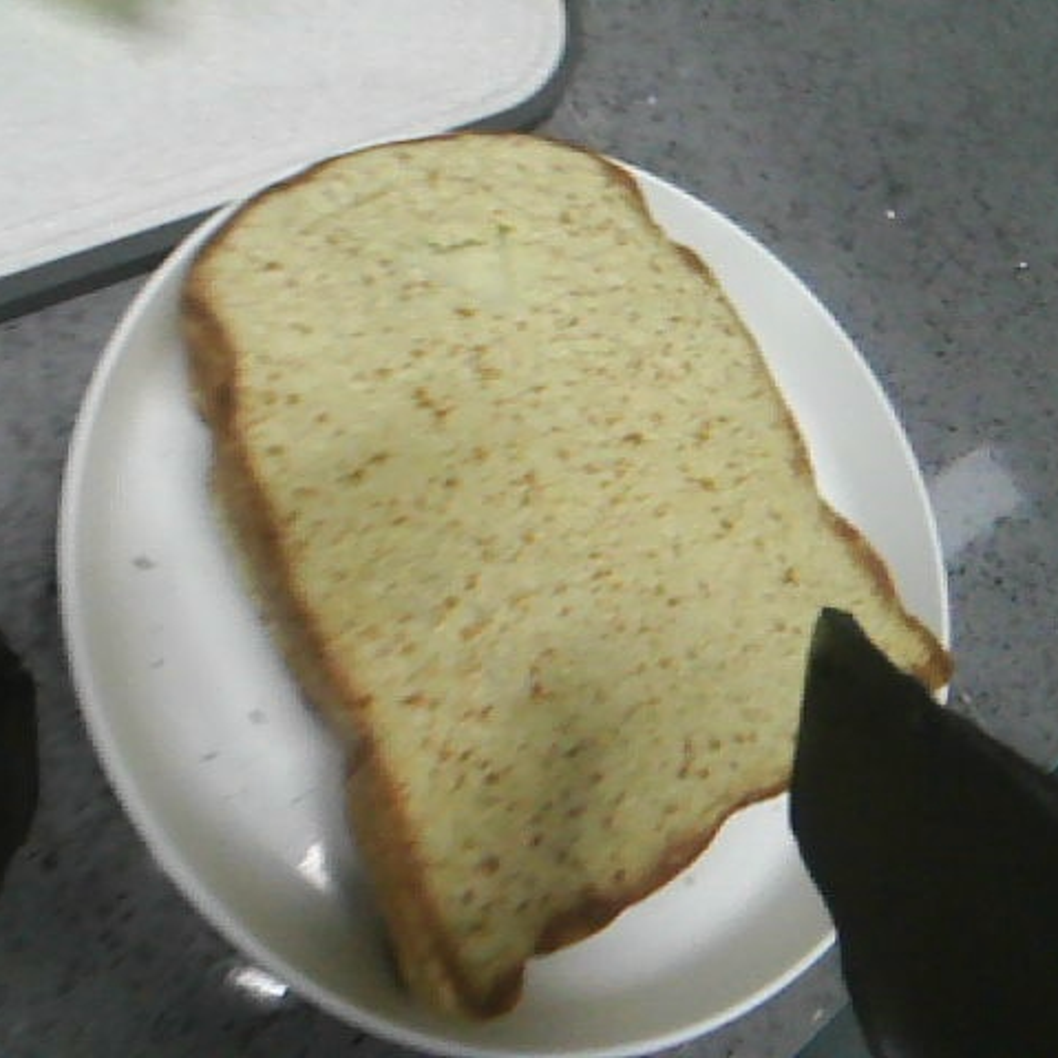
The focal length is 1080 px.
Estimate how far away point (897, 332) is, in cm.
29.1
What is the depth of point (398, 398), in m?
0.191
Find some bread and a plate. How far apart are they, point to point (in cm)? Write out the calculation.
Bread: at (546, 548), depth ≈ 19.1 cm
Plate: at (221, 765), depth ≈ 19.3 cm
Offset across the image ≈ 6.9 cm
Depth offset = 19.3 - 19.1 = 0.2 cm
Total distance = √(offset across the image² + depth offset²) = √(6.9² + 0.2²) = 6.9 cm
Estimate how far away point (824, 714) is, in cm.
9.7
